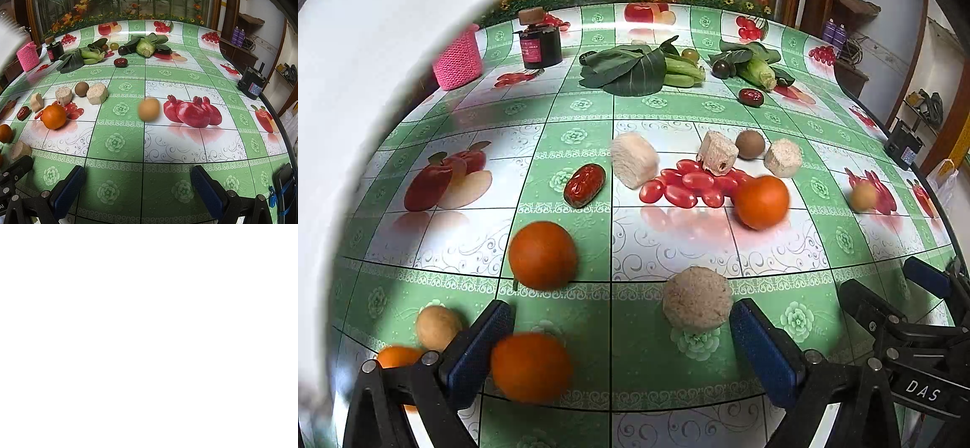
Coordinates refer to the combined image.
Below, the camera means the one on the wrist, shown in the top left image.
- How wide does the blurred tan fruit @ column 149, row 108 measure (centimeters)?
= 2.6
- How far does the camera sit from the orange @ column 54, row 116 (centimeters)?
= 12.3
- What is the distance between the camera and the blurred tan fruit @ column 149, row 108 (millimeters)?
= 135
